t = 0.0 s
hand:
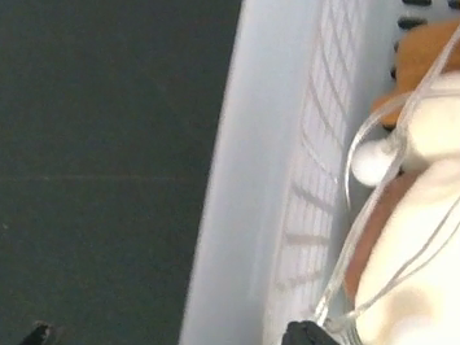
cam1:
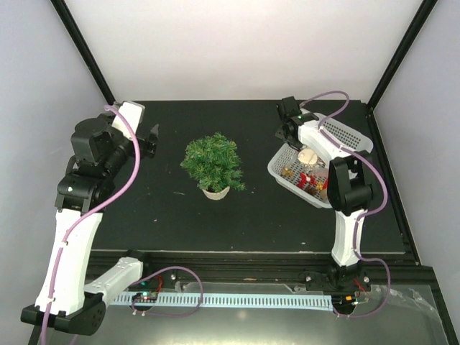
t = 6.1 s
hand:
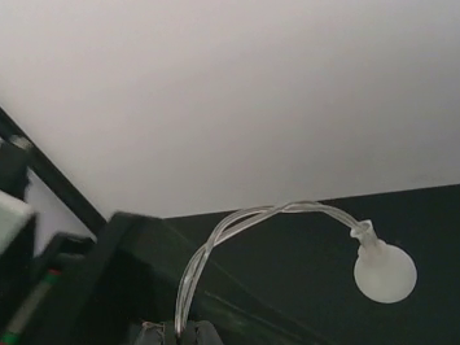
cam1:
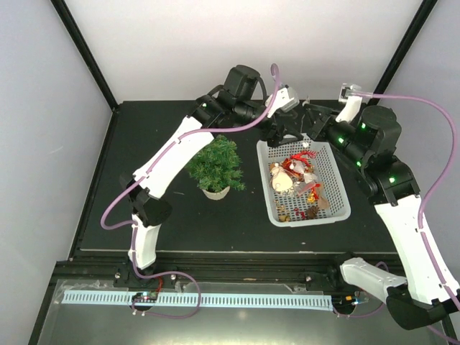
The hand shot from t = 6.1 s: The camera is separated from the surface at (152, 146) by 32.5 in.
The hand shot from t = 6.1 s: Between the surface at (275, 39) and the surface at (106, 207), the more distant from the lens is the surface at (106, 207).
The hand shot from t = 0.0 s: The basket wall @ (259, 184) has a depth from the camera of 3.8 in.
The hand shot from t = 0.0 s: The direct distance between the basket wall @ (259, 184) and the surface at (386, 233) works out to 3.4 in.
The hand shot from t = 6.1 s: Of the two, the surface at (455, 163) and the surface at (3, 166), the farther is the surface at (455, 163).
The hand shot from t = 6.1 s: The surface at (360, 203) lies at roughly 29.2 in from the camera.
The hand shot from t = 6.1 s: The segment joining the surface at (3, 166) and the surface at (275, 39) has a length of 21.1 in.
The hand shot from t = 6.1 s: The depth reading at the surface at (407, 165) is 27.1 in.
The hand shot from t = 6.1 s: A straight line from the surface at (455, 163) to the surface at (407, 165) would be 2.2 in long.
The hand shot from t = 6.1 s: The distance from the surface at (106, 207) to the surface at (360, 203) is 20.0 in.
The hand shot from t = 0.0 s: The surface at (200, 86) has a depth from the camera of 7.9 in.
